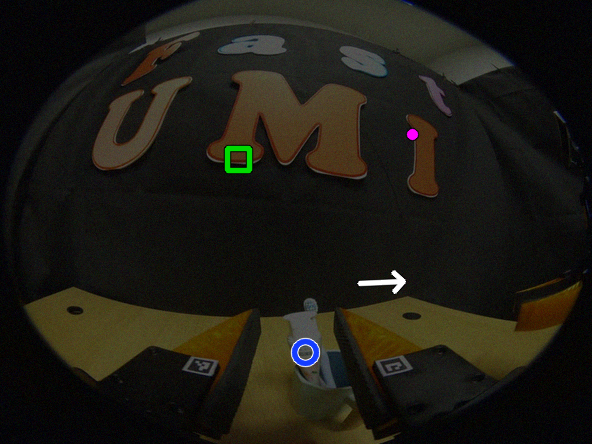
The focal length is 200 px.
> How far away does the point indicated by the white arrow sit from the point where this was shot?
566 mm
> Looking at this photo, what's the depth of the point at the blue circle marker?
128 mm
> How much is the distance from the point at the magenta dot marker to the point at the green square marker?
577 mm
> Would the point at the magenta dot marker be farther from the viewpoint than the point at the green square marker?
Yes
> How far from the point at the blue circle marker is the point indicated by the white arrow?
578 mm
